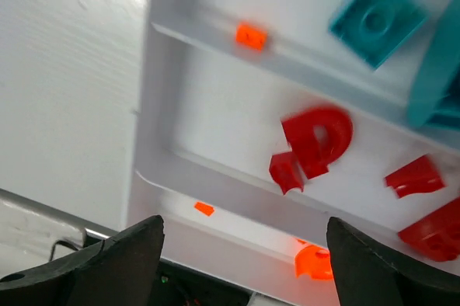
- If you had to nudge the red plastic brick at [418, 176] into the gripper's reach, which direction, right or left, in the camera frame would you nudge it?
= left
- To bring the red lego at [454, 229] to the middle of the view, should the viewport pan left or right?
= right
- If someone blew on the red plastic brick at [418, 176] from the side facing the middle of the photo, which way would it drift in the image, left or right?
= right
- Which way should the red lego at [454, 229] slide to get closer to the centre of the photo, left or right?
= left
